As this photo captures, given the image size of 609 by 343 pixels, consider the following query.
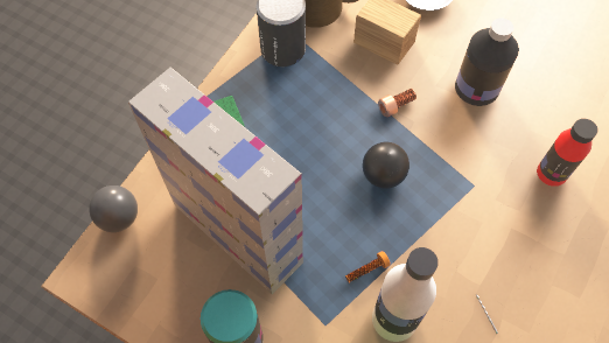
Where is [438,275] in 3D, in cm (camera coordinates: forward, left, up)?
(87.6, -18.3, -14.3)

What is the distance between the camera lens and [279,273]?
821 mm

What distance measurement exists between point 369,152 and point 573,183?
304 mm

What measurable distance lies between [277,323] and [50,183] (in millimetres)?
1148

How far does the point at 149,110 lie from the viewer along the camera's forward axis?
26.67 inches

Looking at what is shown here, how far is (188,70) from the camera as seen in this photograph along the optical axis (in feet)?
6.343

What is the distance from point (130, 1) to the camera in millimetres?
2060

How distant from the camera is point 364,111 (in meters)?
0.998

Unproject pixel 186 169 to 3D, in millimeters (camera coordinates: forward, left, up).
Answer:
(709, 133, 2)

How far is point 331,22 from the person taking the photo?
1.078 meters

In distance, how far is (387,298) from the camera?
0.717 meters

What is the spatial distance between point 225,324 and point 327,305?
181 millimetres

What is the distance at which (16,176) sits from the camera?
1.769 m
